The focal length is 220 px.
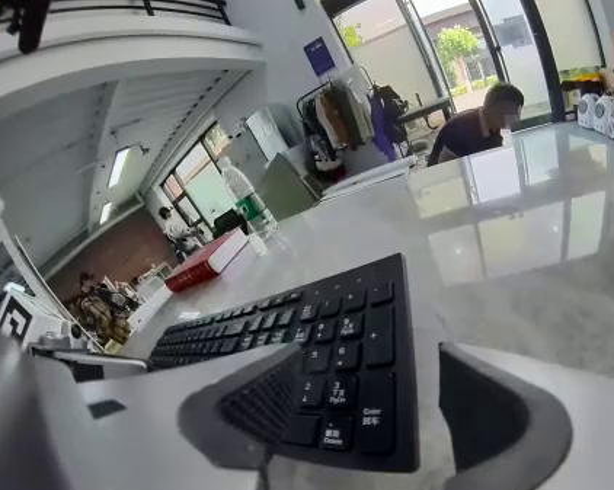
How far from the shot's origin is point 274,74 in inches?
108.61

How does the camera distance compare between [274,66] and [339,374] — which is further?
[274,66]

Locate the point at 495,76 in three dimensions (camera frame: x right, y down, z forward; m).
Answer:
(2.264, -2.207, 1.668)

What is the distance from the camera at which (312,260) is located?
331 millimetres

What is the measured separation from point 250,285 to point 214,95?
13.621 ft

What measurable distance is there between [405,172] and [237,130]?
2990 millimetres

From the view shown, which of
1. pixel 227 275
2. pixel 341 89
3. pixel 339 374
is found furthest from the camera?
pixel 341 89

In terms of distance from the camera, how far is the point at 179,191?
537.5 cm

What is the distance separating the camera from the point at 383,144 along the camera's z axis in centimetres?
234.7

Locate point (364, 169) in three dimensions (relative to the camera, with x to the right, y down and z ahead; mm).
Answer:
(738, -1016, 2747)

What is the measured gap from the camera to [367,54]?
2336mm

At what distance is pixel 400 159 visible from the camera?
221.8cm

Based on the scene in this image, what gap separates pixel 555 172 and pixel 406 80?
314.1 cm

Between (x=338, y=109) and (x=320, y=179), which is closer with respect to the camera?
(x=338, y=109)

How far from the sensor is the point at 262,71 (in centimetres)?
280.5

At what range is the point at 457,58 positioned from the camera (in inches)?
71.67

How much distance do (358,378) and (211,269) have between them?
1.704 feet

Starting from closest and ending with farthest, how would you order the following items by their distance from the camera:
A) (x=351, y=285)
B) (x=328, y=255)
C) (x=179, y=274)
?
(x=351, y=285) → (x=328, y=255) → (x=179, y=274)

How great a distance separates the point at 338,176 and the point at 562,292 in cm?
302.5

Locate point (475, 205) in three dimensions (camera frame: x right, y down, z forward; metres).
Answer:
(0.202, -0.048, 0.214)

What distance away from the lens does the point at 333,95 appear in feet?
7.66

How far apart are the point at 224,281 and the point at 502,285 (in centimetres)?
49.0

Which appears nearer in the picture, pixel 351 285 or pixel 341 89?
pixel 351 285
